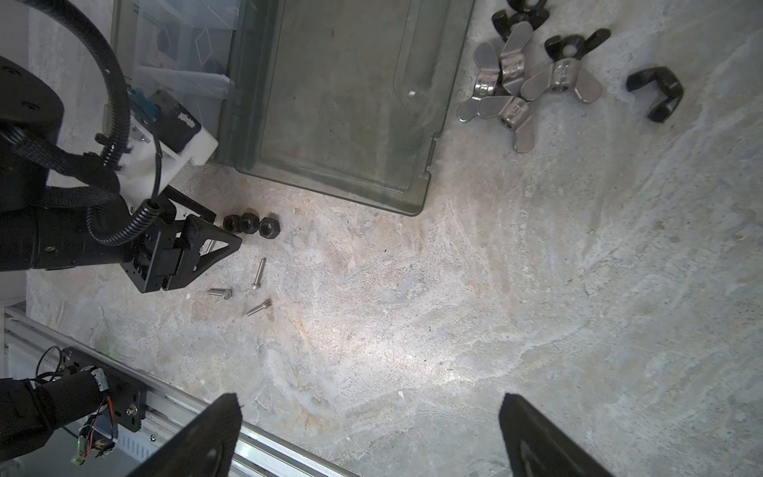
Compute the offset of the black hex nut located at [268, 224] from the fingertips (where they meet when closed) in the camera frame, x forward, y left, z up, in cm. (21.9, 11.5, 8.4)
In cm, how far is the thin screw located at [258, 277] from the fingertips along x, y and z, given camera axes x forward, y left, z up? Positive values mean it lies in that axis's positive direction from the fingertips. (22.6, 13.0, 2.5)
